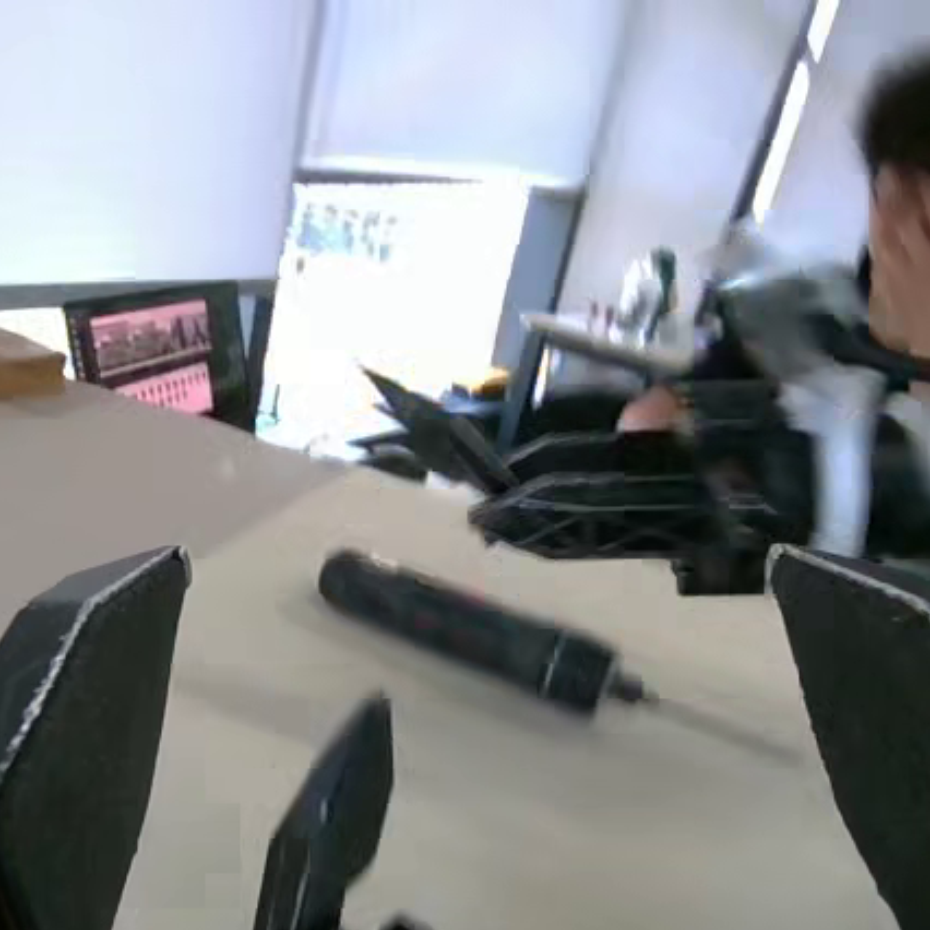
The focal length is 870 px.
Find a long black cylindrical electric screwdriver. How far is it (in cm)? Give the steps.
Position in the image: (470, 629)
Edges: (321, 569), (643, 698)
Size in pixels = √((643 - 321)² + (698 - 569)²) = 347 px
Actual size ≈ 19.0 cm
Depth = focal length × actual size / size in pixels = 870 × 19.0 / 347 = 47.6 cm
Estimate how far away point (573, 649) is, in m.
0.42
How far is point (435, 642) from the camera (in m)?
0.46
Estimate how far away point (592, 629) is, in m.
0.52
